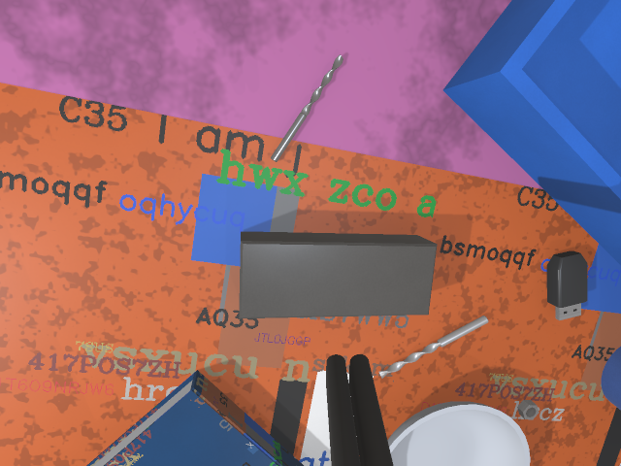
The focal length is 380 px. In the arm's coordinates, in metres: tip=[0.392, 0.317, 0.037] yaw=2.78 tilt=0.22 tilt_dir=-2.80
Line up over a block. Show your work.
Block: pixel (334, 275)
Where the gripper would land: (306, 287)
Offset right in the picture ≈ 0.013 m
Offset up in the picture ≈ 0.005 m
Picture right, in the arm's axes = (cos(yaw), sin(yaw)) = (cos(2.78), sin(2.78)) = (-0.935, 0.354)
Picture up, in the arm's axes = (-sin(yaw), cos(yaw)) = (-0.354, -0.935)
Move = offset right × picture right + offset up × picture up = 0.013 × (-0.935, 0.354) + 0.005 × (-0.354, -0.935) = (-0.014, 0.000) m
Target = tip + move = (0.392, 0.317) + (-0.014, 0.000) = (0.378, 0.317) m
Length of the move = √((-0.014)² + 0.000²) = 0.014 m
Already lined up (within 0.02 m)? 0.014 < 0.02, so yes
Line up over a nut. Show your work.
Nut: pixel (530, 412)
Where the gripper would land: (306, 287)
Offset right in the picture ≈ 0.140 m
Offset up in the picture ≈ -0.096 m
Picture right, in the arm's axes = (cos(yaw), sin(yaw)) = (cos(2.78), sin(2.78)) = (-0.935, 0.354)
Picture up, in the arm's axes = (-sin(yaw), cos(yaw)) = (-0.354, -0.935)
Move = offset right × picture right + offset up × picture up = 0.140 × (-0.935, 0.354) + (-0.096) × (-0.354, -0.935) = (-0.097, 0.139) m
Target = tip + move = (0.392, 0.317) + (-0.097, 0.139) = (0.295, 0.456) m
Length of the move = √((-0.097)² + 0.139²) = 0.169 m
Already lined up (within 0.02 m)? 0.169 ≥ 0.02, so no
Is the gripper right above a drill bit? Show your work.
Drill bit: pixel (305, 112)
Where the gripper would land: (306, 287)
Offset right in the picture ≈ 0.004 m
Offset up in the picture ≈ 0.075 m
Picture right, in the arm's axes = (cos(yaw), sin(yaw)) = (cos(2.78), sin(2.78)) = (-0.935, 0.354)
Picture up, in the arm's axes = (-sin(yaw), cos(yaw)) = (-0.354, -0.935)
Move = offset right × picture right + offset up × picture up = 0.004 × (-0.935, 0.354) + 0.075 × (-0.354, -0.935) = (-0.030, -0.069) m
Target = tip + move = (0.392, 0.317) + (-0.030, -0.069) = (0.362, 0.248) m
Length of the move = √((-0.030)² + (-0.069)²) = 0.075 m
Lined up (within 0.02 m)? 0.075 ≥ 0.02, so no
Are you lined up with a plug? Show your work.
Plug: pixel (567, 283)
Where the gripper would land: (306, 287)
Offset right in the picture ≈ 0.146 m
Offset up in the picture ≈ -0.012 m
Picture right, in the arm's axes = (cos(yaw), sin(yaw)) = (cos(2.78), sin(2.78)) = (-0.935, 0.354)
Picture up, in the arm's axes = (-sin(yaw), cos(yaw)) = (-0.354, -0.935)
Move = offset right × picture right + offset up × picture up = 0.146 × (-0.935, 0.354) + (-0.012) × (-0.354, -0.935) = (-0.132, 0.063) m
Target = tip + move = (0.392, 0.317) + (-0.132, 0.063) = (0.260, 0.380) m
Length of the move = √((-0.132)² + 0.063²) = 0.146 m
Lined up (within 0.02 m)? 0.146 ≥ 0.02, so no
